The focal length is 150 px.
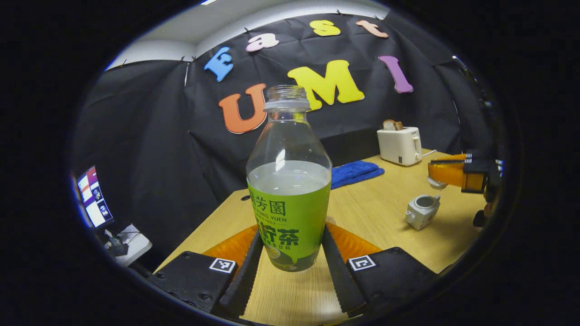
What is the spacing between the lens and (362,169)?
0.474 meters

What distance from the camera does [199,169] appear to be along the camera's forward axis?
2.429 ft

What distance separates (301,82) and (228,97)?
0.387 m

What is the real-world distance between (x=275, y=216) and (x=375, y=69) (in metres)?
0.866

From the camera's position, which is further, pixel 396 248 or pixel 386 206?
pixel 386 206

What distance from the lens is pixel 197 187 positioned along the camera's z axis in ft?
2.315

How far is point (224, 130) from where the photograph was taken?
27.19 inches

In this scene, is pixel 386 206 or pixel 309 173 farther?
pixel 386 206

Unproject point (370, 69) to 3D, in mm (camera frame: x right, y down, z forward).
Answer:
(422, -577, 496)

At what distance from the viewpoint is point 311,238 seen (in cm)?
10.4

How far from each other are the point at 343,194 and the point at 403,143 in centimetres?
30.8

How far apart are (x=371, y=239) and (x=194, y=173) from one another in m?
0.868

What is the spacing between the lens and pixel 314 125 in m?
0.611

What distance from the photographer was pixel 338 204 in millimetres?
353

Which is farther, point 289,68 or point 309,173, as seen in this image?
point 289,68

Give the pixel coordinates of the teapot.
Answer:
[422,211]

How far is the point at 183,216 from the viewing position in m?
0.586

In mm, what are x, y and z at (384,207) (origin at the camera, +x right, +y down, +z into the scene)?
(218, 106, 268)

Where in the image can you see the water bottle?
(289, 181)
